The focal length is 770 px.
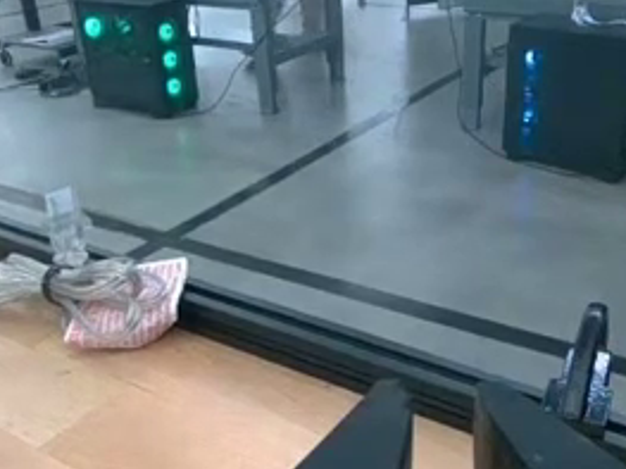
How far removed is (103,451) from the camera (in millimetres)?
335

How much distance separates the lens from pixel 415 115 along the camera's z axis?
3.002 meters

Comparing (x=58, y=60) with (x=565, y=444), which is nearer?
(x=565, y=444)

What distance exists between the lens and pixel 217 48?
3918mm

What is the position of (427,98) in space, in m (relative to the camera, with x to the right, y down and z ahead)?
(0.469, -0.543, 3.177)

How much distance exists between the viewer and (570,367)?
313 mm

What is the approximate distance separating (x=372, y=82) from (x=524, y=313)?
1904 millimetres

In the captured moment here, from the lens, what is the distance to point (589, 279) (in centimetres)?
185.0

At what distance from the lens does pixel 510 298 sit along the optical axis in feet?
5.890

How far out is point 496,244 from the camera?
2049 millimetres

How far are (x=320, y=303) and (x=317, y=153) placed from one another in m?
0.990

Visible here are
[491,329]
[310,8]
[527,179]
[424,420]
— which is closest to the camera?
[424,420]

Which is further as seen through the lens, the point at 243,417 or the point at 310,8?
the point at 310,8

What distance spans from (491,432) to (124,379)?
317 mm

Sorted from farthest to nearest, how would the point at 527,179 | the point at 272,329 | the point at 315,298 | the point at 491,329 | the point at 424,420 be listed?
1. the point at 527,179
2. the point at 315,298
3. the point at 491,329
4. the point at 272,329
5. the point at 424,420

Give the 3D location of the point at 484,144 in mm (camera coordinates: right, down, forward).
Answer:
(601, -311, 2704)

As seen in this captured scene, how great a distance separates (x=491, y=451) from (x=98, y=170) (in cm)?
271.3

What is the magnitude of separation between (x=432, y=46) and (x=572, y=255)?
7.012 ft

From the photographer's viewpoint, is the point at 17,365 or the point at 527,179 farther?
the point at 527,179

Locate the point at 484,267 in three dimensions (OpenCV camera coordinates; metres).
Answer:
(0.435, 0.086, 1.933)

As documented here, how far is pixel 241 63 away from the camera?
3.803 meters

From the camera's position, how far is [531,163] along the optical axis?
253.5 cm

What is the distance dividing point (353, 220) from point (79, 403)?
6.146ft
